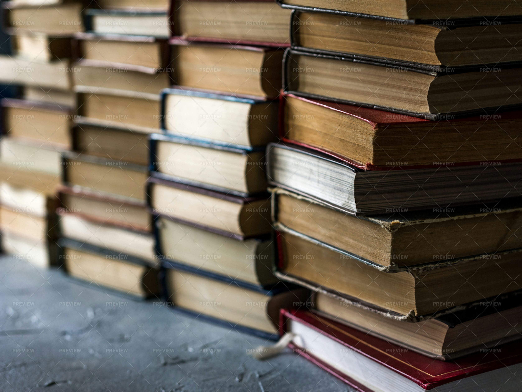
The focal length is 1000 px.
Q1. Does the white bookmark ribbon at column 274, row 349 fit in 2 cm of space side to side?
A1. Yes.

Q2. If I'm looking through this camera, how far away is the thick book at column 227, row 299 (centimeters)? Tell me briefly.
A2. The thick book at column 227, row 299 appears at a camera distance of 84.4 cm.

